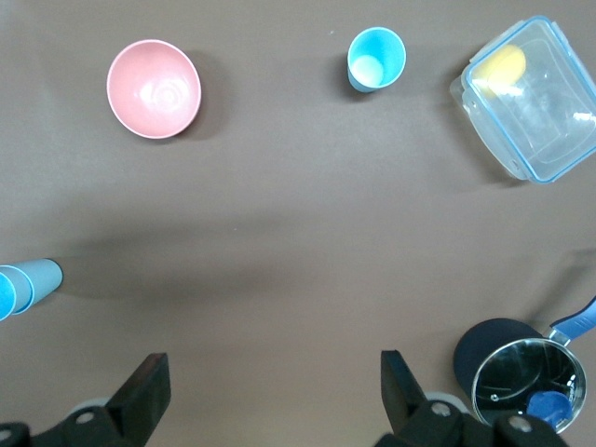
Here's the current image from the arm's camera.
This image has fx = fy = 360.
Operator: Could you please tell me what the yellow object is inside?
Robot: The yellow object is inside the clear container with the light blue rim.
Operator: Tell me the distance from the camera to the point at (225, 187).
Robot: 58.1 centimeters
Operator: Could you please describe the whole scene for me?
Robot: A plain grey-brown surface is seen from above with several kitchen items spread around its edges, including a pink bowl, light blue cups, a clear container with a yellow object inside, and a dark pot with a glass lid. Two dark gripper fingers reach in from the bottom of the view. The middle of the surface is empty.
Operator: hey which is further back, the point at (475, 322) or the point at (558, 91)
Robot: The point at (475, 322)
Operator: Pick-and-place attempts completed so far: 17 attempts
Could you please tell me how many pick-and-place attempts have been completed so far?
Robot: So far, 17 attempts have been completed.
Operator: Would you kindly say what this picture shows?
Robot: It shows a robot gripper's view of a few kitchen items, such as a bowl, cups, a container and a pot, on a grey-brown surface.
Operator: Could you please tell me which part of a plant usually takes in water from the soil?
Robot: The roots
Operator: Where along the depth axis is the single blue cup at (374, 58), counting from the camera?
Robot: 53.9 centimeters
